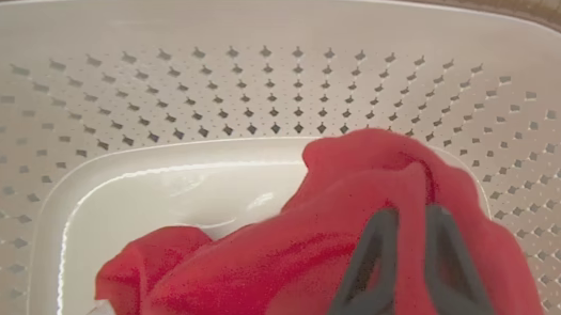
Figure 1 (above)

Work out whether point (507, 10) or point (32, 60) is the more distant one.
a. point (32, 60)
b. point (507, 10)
a
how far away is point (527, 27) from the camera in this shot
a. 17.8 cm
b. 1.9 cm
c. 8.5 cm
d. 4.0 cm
a
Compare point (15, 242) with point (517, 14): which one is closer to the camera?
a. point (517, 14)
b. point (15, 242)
a
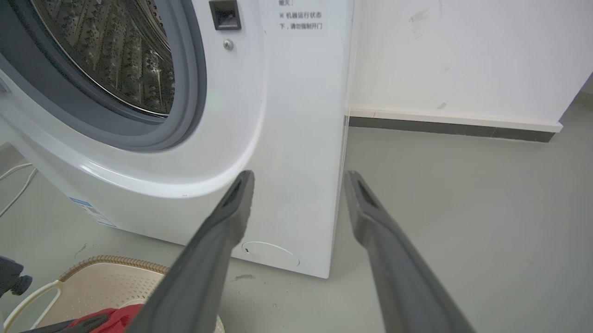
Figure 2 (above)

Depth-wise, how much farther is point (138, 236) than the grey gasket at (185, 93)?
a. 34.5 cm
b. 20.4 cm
a
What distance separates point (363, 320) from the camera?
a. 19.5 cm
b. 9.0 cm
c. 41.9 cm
c
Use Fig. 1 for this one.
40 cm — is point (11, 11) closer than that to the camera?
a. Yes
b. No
a
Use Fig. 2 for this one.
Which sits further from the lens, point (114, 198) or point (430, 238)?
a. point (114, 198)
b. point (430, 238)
b
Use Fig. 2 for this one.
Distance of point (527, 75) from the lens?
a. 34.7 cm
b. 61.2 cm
b
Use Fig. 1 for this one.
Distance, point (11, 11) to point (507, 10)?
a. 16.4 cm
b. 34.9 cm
a
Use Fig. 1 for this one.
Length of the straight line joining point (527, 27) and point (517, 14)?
0.6 cm
